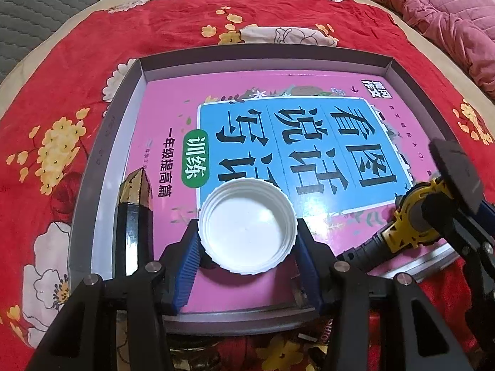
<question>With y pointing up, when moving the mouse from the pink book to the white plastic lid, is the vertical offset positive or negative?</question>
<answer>negative</answer>
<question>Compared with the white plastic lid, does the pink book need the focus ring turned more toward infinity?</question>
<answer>yes</answer>
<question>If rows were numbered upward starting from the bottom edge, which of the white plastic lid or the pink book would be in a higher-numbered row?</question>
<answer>the pink book</answer>
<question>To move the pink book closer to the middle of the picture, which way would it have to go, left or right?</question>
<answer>right</answer>
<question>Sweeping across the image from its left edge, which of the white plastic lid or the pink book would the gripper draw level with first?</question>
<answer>the pink book</answer>
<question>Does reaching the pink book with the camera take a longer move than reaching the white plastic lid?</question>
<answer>yes</answer>
